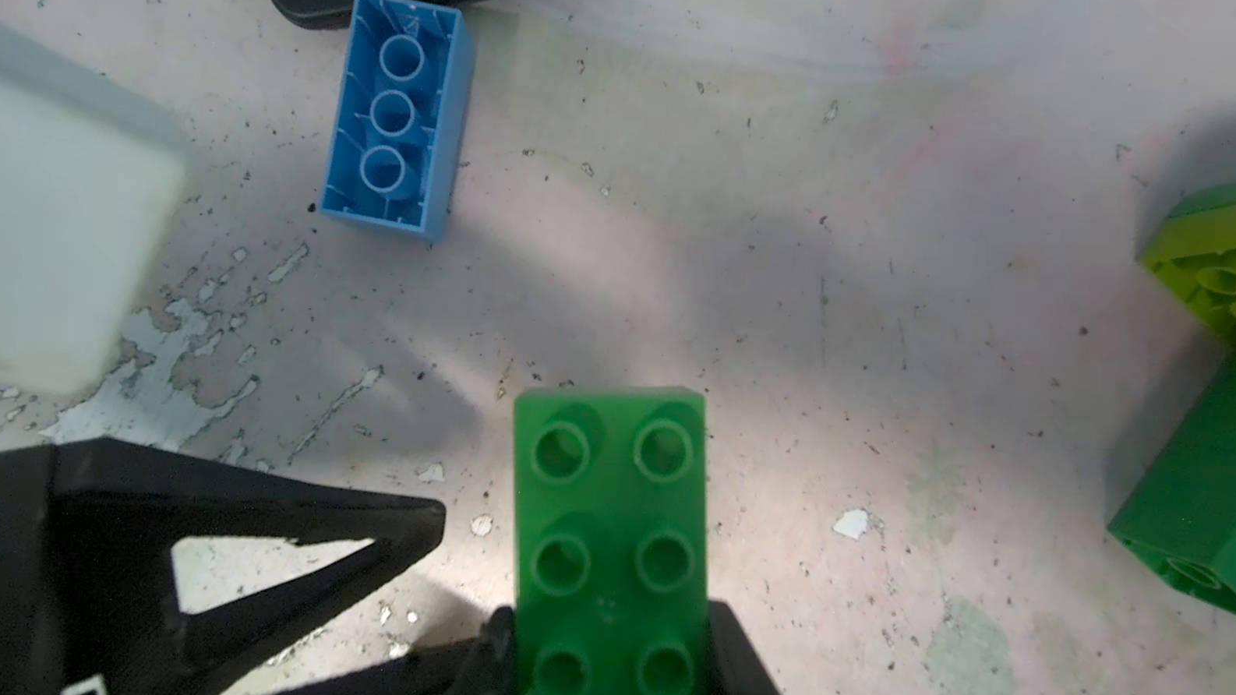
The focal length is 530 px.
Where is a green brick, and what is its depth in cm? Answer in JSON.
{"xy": [609, 451], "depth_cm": 7.9}
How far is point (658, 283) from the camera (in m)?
0.18
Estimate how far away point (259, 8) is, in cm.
17.7
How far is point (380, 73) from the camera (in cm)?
16.6
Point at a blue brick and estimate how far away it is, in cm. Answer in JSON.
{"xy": [401, 107], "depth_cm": 16.3}
